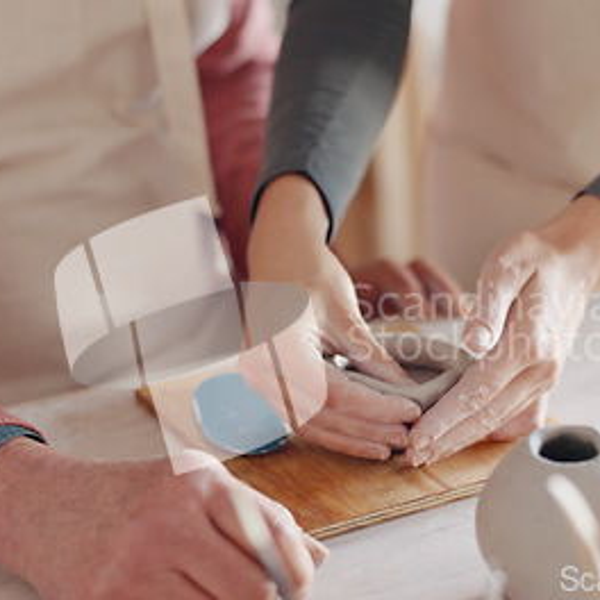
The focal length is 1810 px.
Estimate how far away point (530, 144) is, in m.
1.49
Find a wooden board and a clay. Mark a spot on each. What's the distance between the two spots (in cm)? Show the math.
Wooden board: pixel (328, 473), depth ~ 111.8 cm
Clay: pixel (419, 362), depth ~ 117.2 cm
Offset in the image plane ~ 9.0 cm
Depth offset = 117.2 - 111.8 = 5.4 cm
Straight-line distance = sqrt(offset in the image plane**2 + depth offset**2) = sqrt(9.0**2 + 5.4**2) = 10.5 cm
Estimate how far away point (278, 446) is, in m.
1.15
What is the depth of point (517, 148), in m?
1.51
